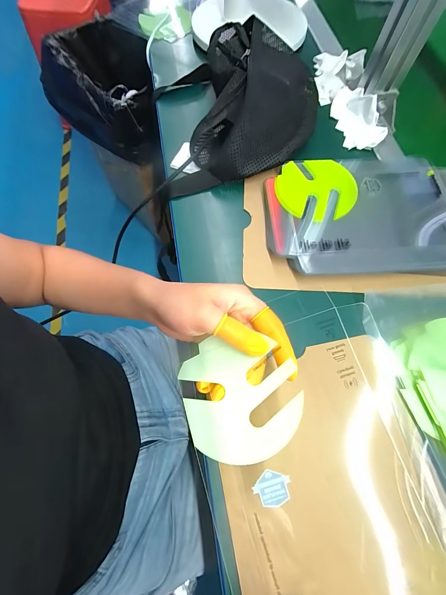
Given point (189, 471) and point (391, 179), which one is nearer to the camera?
point (391, 179)

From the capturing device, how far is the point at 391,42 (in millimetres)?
343

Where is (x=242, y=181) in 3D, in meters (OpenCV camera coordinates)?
(0.026, -0.157, 0.371)

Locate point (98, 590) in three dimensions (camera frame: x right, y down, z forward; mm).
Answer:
(-147, 346, 324)

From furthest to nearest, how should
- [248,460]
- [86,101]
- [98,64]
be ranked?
[98,64], [86,101], [248,460]

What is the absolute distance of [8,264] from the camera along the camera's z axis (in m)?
0.252

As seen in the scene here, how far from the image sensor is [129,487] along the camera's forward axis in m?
0.308

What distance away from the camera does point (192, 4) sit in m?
0.571

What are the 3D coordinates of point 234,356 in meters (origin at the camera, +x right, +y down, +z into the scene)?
(0.009, 0.047, 0.222)

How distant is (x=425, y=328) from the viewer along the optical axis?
277 mm

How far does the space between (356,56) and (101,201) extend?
3.868 ft

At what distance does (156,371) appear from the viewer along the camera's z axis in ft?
1.395

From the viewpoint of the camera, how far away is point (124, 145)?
76.3 cm

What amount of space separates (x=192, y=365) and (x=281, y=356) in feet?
0.236

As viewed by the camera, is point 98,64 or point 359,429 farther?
point 98,64

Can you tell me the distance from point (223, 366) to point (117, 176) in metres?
1.187

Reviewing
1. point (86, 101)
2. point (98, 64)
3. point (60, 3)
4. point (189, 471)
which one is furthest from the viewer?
point (60, 3)

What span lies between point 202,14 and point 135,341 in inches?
25.31

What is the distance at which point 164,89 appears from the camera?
17.75 inches

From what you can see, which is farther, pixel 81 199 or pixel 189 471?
pixel 81 199

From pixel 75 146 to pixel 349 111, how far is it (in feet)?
3.962

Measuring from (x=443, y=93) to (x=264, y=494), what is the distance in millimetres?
1485

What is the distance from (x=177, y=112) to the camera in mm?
445
